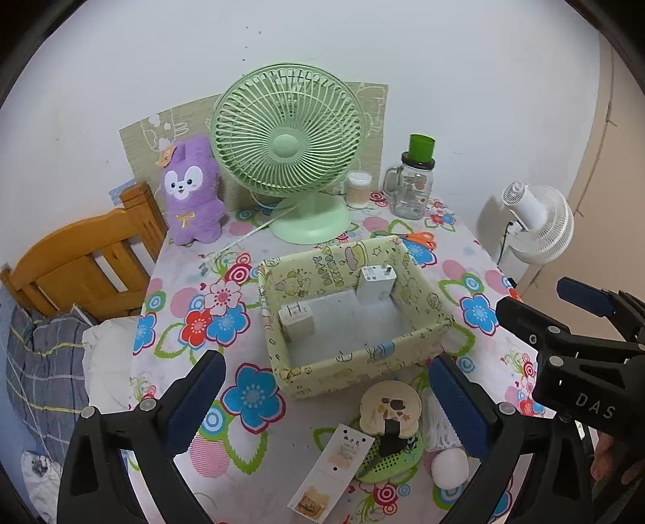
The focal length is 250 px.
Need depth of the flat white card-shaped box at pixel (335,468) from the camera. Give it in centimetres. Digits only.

20.7

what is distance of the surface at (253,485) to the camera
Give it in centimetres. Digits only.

20.7

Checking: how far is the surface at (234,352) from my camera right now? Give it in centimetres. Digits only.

32.4

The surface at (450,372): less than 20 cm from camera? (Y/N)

Y

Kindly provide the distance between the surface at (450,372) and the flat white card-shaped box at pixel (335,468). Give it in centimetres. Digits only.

20.2

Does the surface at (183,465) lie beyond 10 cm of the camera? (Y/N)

Y

